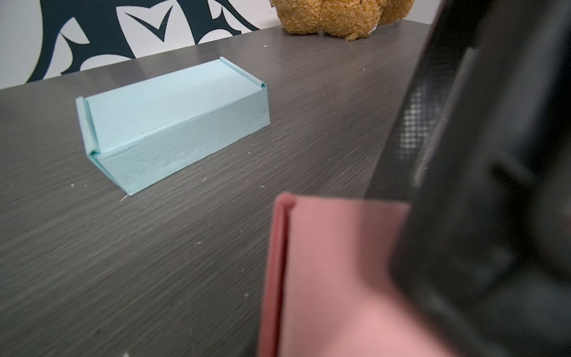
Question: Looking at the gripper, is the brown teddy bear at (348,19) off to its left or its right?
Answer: That's right.

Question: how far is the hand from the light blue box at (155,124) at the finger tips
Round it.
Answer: I estimate 16cm.

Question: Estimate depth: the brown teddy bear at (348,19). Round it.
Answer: Somewhere near 39cm.

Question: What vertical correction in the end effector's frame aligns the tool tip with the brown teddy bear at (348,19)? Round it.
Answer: It's 16cm up in the gripper's frame.

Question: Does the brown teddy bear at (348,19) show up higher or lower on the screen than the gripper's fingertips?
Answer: The brown teddy bear at (348,19) is higher in the frame.

